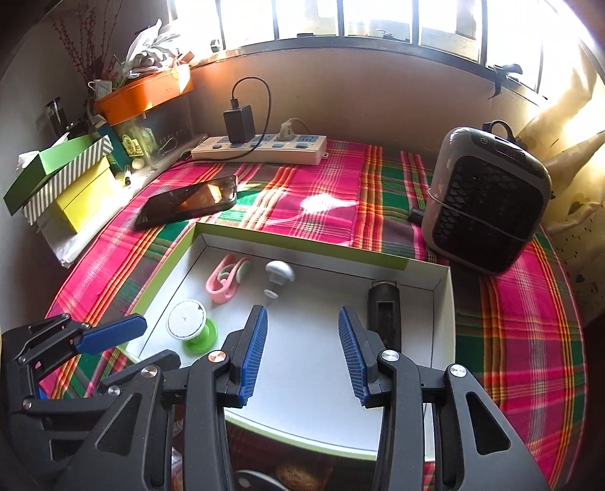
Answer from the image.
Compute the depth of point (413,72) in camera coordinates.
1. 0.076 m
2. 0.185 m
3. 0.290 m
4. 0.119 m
3
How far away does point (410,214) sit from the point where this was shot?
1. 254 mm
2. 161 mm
1
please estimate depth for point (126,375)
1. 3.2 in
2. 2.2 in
1
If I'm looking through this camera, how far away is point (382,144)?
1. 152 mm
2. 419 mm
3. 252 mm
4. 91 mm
2
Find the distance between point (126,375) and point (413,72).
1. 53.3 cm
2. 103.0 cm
1
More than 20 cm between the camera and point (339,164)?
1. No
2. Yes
2
